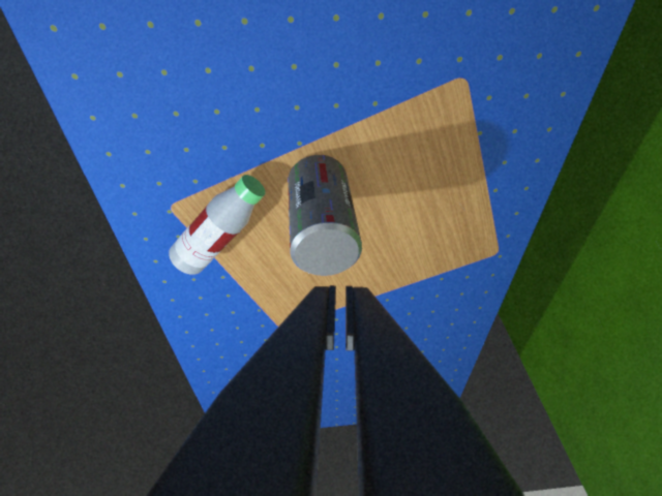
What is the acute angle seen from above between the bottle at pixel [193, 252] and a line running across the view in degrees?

47°

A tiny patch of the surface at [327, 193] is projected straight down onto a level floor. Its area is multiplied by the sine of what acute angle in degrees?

0°

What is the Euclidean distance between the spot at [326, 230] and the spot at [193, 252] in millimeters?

184 millimetres

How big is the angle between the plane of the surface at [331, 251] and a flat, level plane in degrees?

0°

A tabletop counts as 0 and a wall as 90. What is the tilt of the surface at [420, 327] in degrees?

0°

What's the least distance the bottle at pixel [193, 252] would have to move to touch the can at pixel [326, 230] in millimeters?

24 millimetres

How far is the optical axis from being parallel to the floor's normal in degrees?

44°

